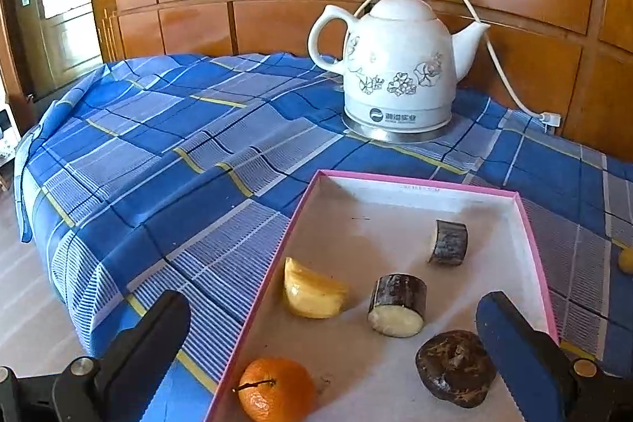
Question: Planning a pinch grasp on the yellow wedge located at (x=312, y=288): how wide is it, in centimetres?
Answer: roughly 4.3 cm

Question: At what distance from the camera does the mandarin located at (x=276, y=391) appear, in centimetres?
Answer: It's about 14.9 cm away.

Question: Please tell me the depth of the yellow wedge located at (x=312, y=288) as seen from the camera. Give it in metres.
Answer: Roughly 0.212 m.

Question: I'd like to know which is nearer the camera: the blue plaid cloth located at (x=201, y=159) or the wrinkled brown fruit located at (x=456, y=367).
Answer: It's the wrinkled brown fruit.

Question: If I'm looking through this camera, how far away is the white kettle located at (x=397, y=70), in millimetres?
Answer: That's 371 mm.

